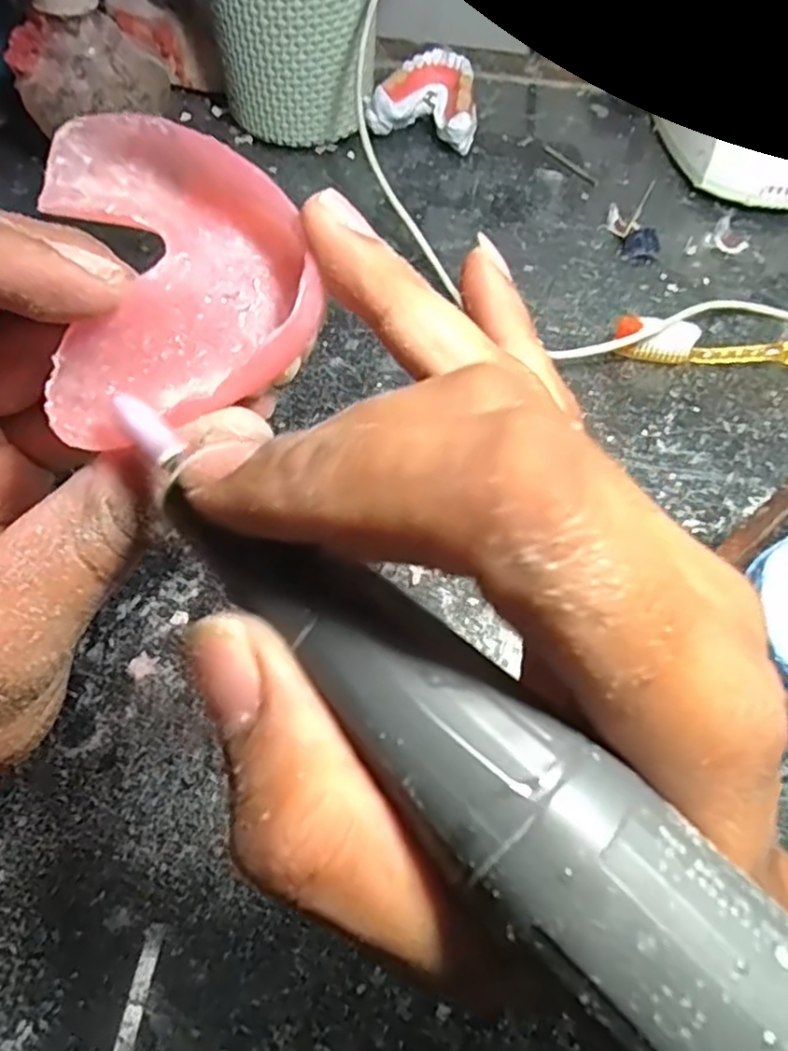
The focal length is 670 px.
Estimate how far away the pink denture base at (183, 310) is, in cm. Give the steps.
Endpoints: (126, 114), (126, 448)
Real span ≈ 6.5 cm
Span in pixels = 448 - 114 = 334 px
Depth = focal length × real span / span in pixels = 670 × 6.5 / 334 = 13.0 cm
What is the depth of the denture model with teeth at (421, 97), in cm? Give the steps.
Endpoints: (364, 102), (475, 103)
Real span ≈ 6.7 cm
Span in pixels = √((475 - 364)² + (103 - 102)²) = 111 px
Depth = focal length × real span / span in pixels = 670 × 6.7 / 111 = 40.4 cm
